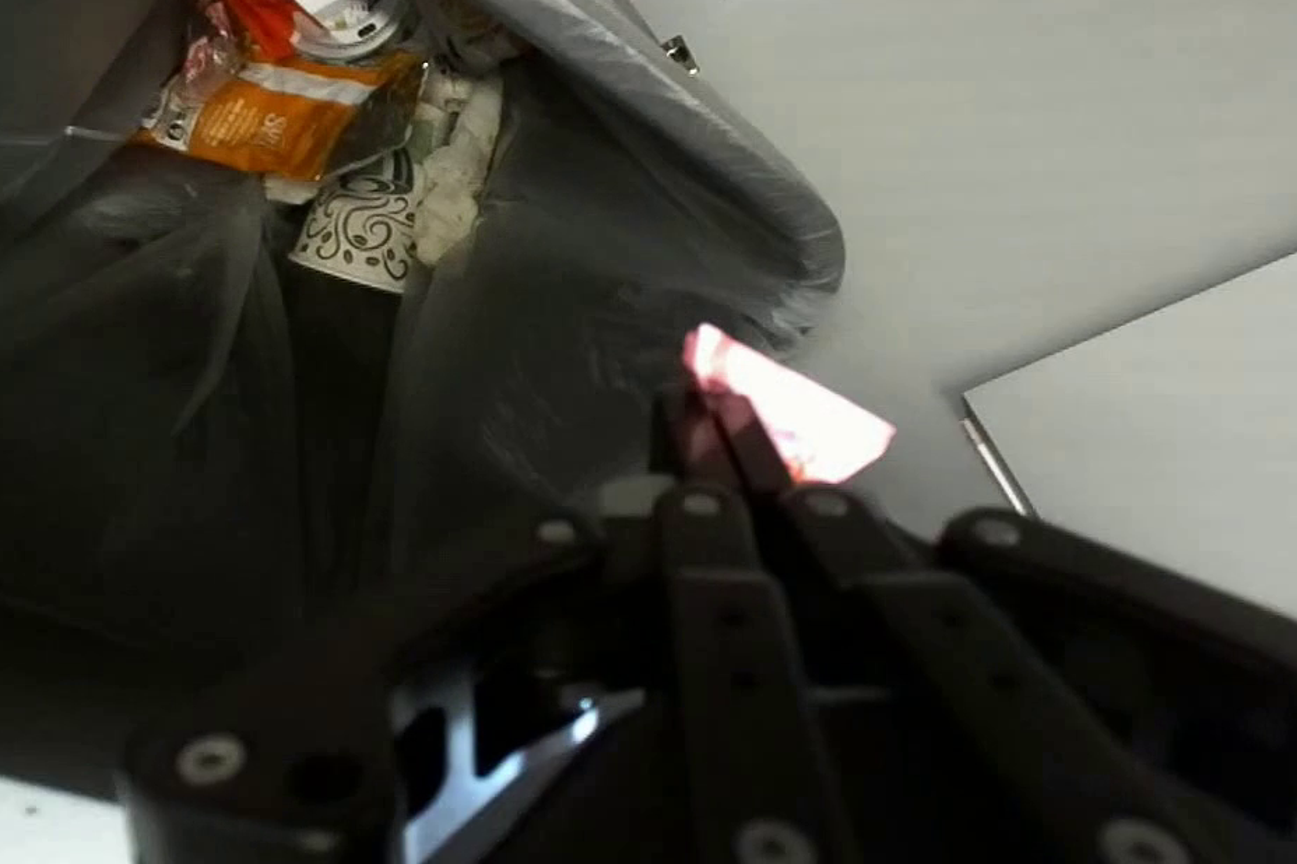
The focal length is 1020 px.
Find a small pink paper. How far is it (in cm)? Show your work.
Position in the image: (832, 439)
Endpoints: (685, 365), (866, 466)
Size in the image = √((866 - 685)² + (466 - 365)²) = 207 px
Real size ≈ 3.4 cm
Distance = focal length × real size / size in the image = 1020 × 3.4 / 207 = 16.8 cm
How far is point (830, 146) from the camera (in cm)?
52.7
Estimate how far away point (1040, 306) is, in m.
0.402
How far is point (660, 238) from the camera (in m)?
0.493
